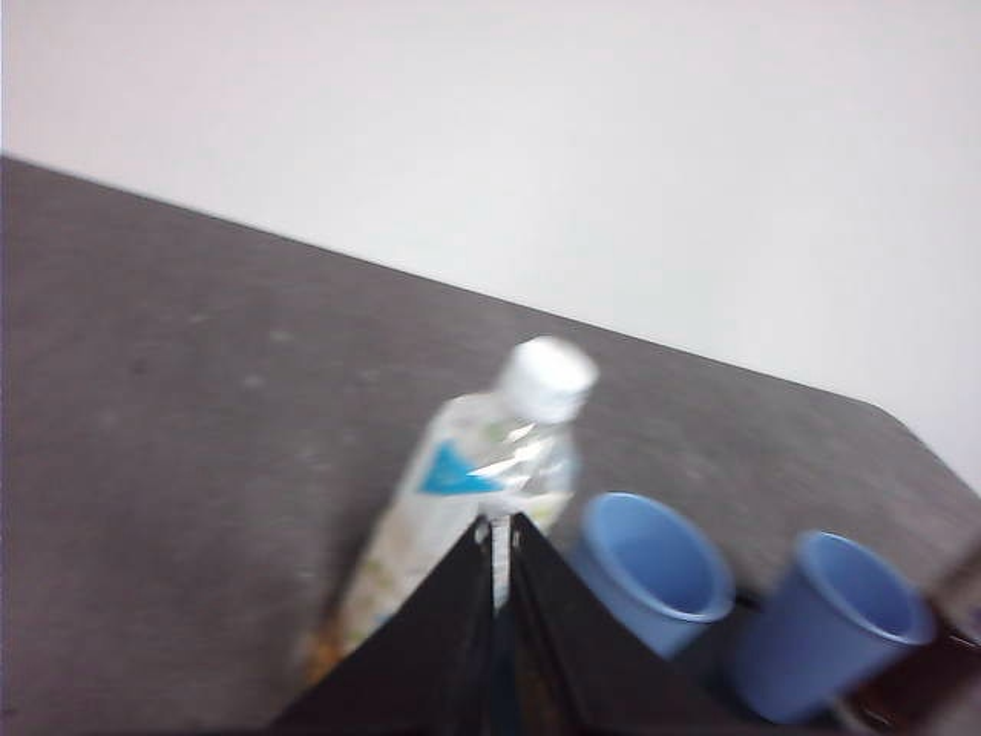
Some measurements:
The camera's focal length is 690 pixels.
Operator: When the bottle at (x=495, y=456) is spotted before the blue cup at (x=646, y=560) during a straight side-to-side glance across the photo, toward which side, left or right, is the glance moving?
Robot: right
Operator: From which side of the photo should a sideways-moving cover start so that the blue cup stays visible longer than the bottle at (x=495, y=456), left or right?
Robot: left
